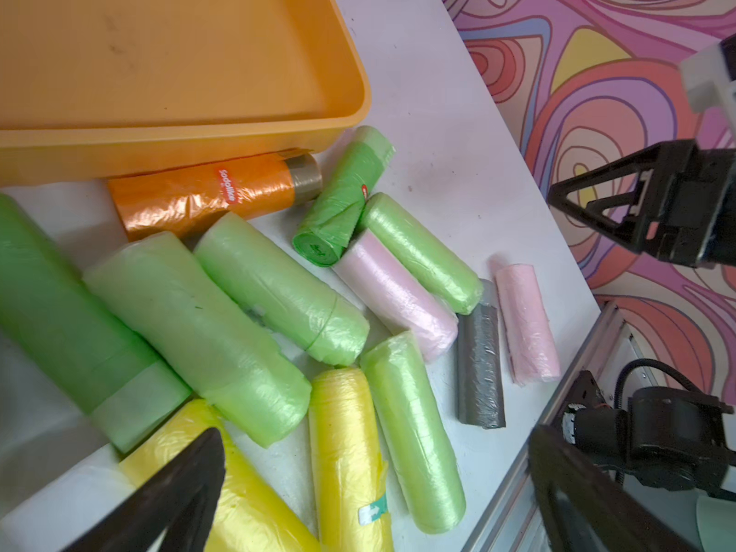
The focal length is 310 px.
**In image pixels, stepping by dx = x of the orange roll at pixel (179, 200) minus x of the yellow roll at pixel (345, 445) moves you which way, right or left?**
Left

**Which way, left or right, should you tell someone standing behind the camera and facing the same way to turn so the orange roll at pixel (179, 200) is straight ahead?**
Left

